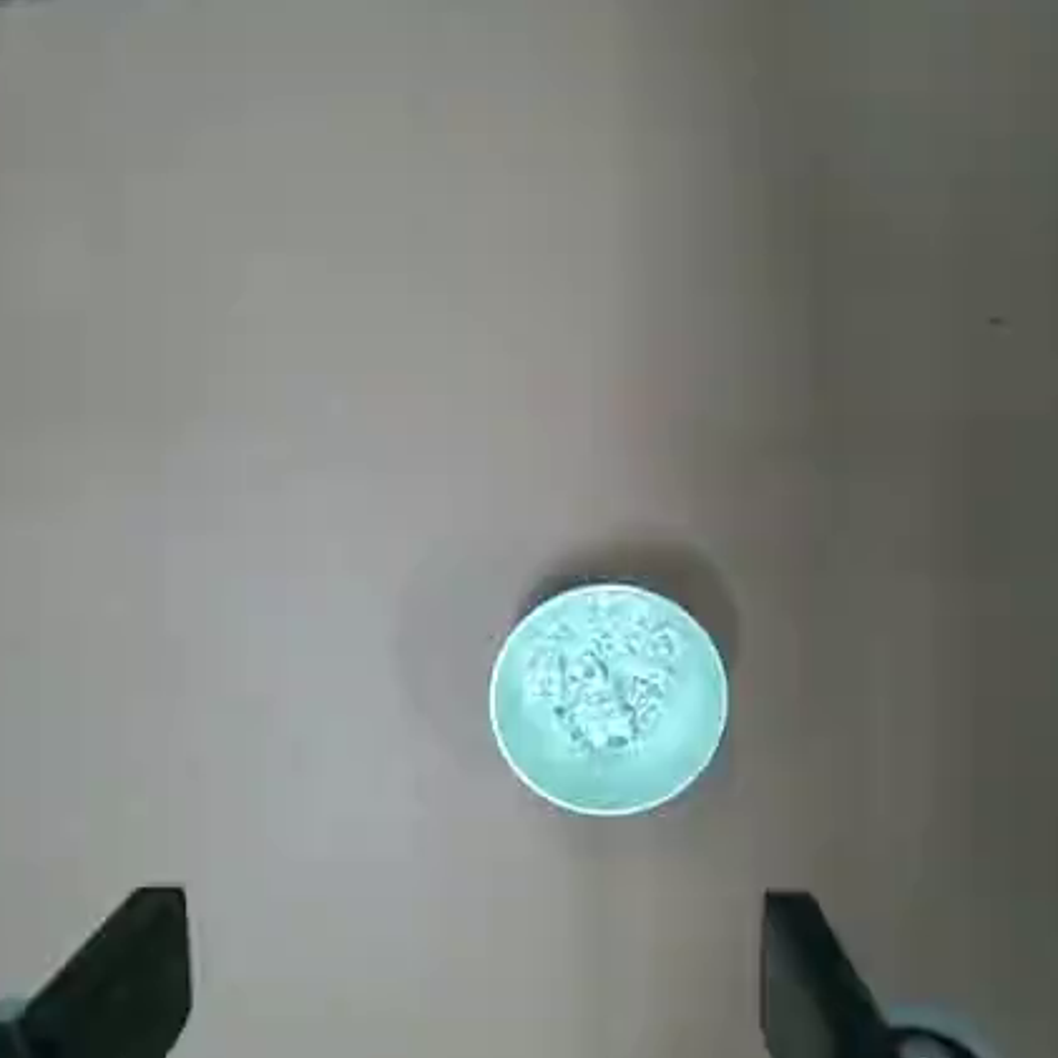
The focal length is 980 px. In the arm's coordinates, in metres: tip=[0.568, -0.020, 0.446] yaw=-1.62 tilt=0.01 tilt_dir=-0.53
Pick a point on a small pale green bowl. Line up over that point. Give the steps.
Small pale green bowl: pixel (632, 777)
Going straight down, the gripper lands at: (528, 584)
Gap right in the image ≈ 0.063 m
Gap up in the image ≈ -0.113 m
Image right, in the arm's axes = (cos(yaw), sin(yaw)) = (cos(-1.62), sin(-1.62)) = (-0.049, -0.999)
Image up, in the arm's axes = (-sin(yaw), cos(yaw)) = (0.999, -0.049)
Move = gap right × image right + gap up × image up = 0.063 × (-0.049, -0.999) + (-0.113) × (0.999, -0.049) = (-0.116, -0.057) m
Goal = tip + move = (0.568, -0.020) + (-0.116, -0.057) = (0.452, -0.077) m
Length of the move = √((-0.116)² + (-0.057)²) = 0.129 m
Lined up to begin with (within 0.02 m)? 0.129 ≥ 0.02, so no
